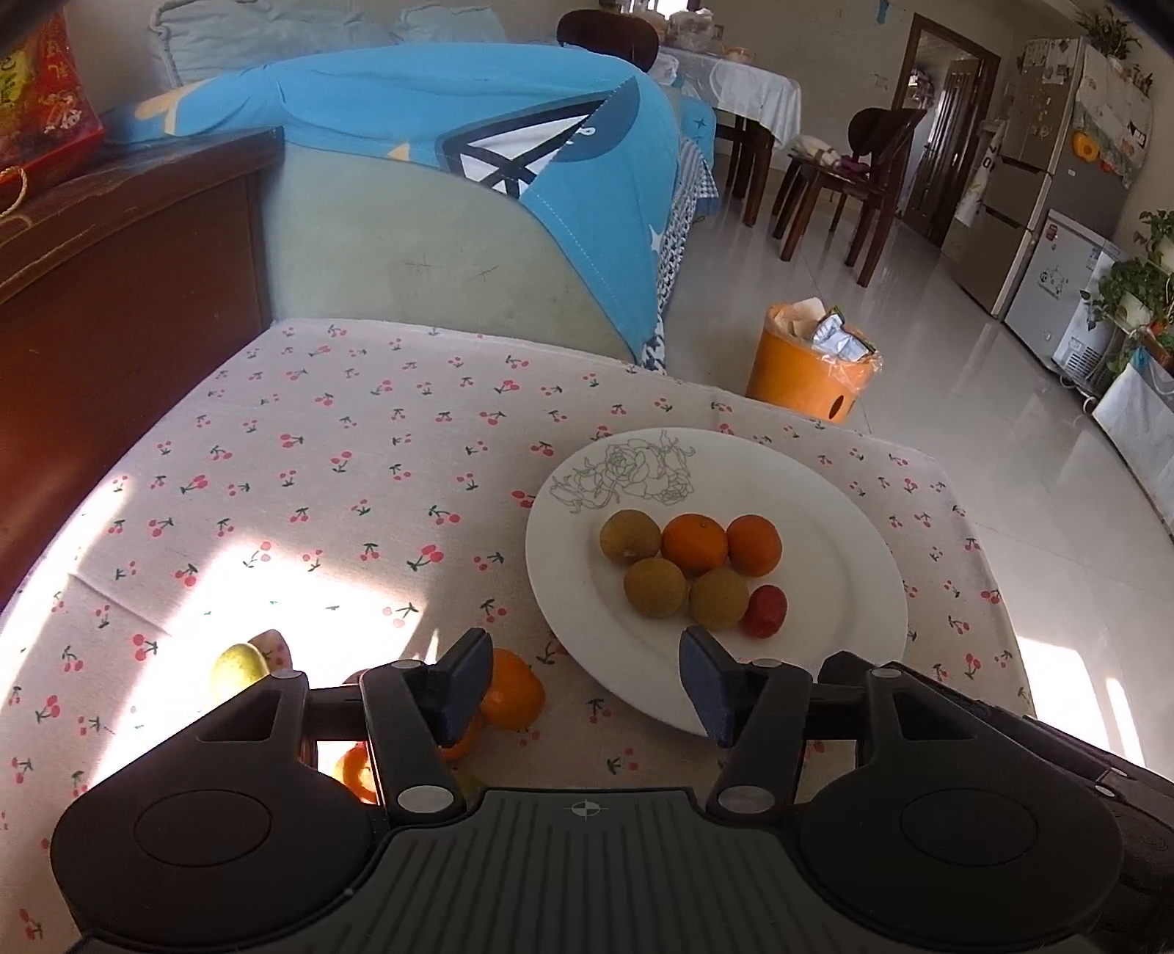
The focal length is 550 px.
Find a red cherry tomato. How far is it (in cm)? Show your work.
Location: (767, 611)
Endpoints: (756, 638), (775, 586)
Size in the image = √((775 - 756)² + (638 - 586)²) = 55 px
True size ≈ 2.6 cm
Depth = focal length · true size / size in the image = 550 · 2.6 / 55 = 26.0 cm
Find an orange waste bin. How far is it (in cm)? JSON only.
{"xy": [815, 368], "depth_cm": 73.2}
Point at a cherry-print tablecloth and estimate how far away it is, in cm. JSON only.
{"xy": [331, 470], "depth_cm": 29.2}
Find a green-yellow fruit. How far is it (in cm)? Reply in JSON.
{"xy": [239, 666], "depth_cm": 17.7}
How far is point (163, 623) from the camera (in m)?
0.200
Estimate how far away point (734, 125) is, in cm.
270.5
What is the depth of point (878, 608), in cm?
26.2
